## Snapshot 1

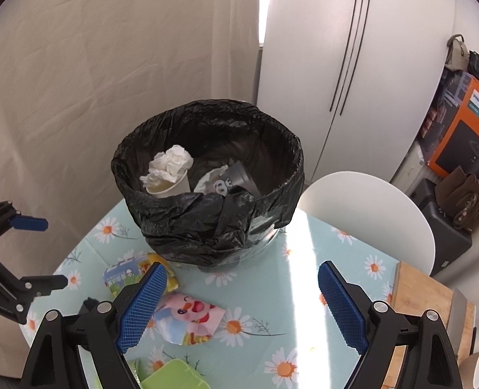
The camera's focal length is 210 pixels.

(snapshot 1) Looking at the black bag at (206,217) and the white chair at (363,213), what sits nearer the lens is the black bag.
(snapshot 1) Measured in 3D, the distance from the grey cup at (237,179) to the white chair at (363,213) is 30.2 centimetres.
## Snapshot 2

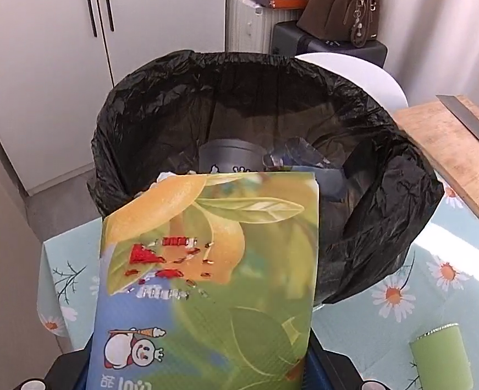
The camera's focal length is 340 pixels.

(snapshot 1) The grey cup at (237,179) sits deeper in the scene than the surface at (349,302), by 26.0 centimetres.
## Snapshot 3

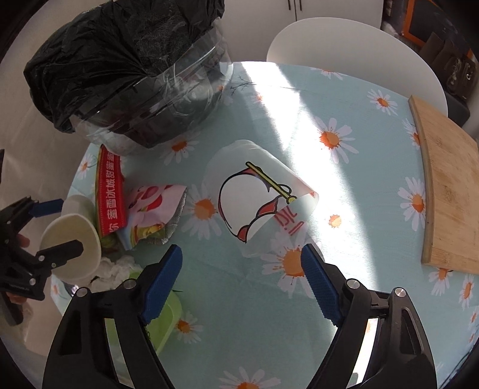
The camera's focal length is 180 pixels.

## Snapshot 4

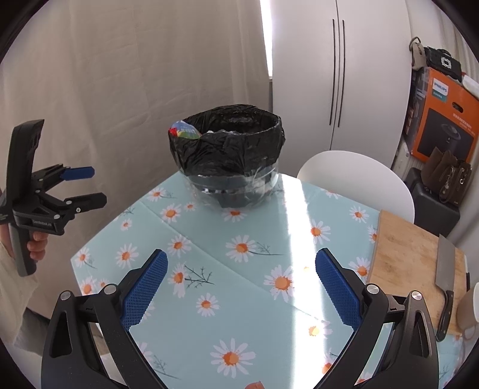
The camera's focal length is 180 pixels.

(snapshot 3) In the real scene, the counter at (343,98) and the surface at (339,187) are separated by 13.5 centimetres, point to point.
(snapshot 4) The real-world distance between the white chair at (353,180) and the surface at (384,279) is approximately 30.4 centimetres.
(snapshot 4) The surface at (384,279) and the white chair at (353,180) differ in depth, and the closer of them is the surface at (384,279).
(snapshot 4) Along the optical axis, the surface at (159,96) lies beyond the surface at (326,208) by 19.8 centimetres.
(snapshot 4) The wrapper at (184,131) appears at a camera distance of 32.8 centimetres.
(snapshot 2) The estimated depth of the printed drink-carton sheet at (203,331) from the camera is 8.2 centimetres.
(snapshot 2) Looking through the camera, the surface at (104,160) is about 21.2 centimetres away.
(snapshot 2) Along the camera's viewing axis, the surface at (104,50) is 108.5 centimetres out.
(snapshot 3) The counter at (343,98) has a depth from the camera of 19.3 centimetres.
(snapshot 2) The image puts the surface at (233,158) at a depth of 34.0 centimetres.
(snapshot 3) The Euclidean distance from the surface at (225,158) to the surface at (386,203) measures 16.4 centimetres.
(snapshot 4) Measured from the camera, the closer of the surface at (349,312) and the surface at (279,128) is the surface at (349,312).
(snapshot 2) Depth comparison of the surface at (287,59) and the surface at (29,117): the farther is the surface at (29,117).
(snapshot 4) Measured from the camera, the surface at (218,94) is 84.4 centimetres away.
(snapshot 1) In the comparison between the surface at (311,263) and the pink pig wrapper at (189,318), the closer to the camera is the pink pig wrapper at (189,318).
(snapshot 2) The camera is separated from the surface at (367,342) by 32.1 centimetres.
